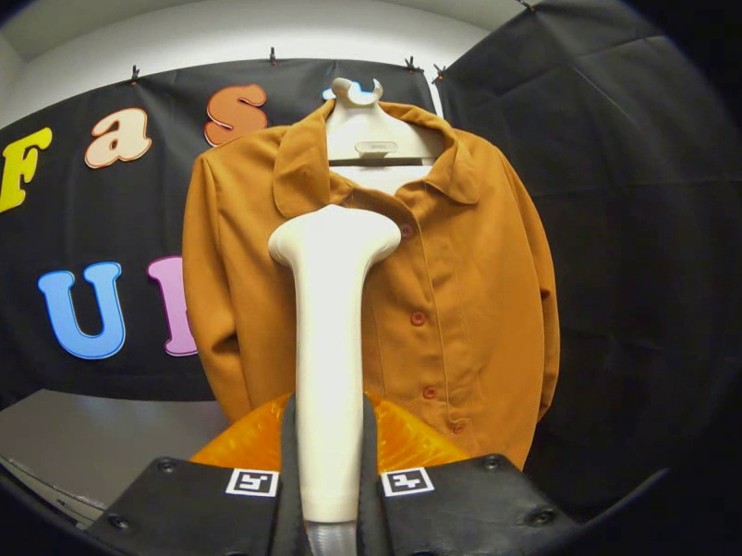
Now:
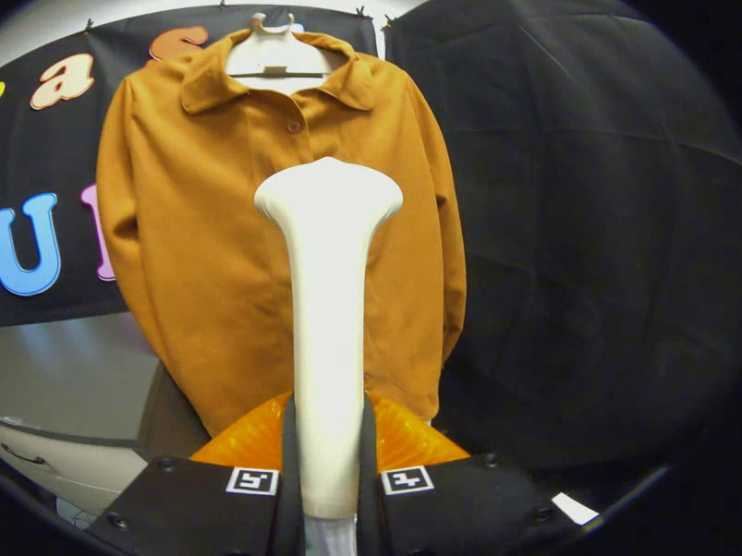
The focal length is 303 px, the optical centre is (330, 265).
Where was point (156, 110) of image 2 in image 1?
[246, 205]
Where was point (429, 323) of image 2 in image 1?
[528, 414]
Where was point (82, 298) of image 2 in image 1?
[151, 369]
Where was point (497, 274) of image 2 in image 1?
[578, 343]
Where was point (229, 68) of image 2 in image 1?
[328, 158]
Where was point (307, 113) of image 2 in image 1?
[417, 212]
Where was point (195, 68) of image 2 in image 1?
[288, 156]
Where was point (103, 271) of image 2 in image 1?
[174, 347]
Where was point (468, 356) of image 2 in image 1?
[547, 424]
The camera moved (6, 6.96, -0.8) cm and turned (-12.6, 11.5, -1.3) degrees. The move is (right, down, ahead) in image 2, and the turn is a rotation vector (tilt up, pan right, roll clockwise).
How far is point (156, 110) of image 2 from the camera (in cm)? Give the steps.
Same point in image 1: (246, 205)
Lens distortion: too large to triangulate
Estimated depth ≈ 26.2 cm
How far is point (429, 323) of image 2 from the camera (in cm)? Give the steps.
Same point in image 1: (528, 414)
Lens distortion: too large to triangulate
Estimated depth ≈ 39.6 cm
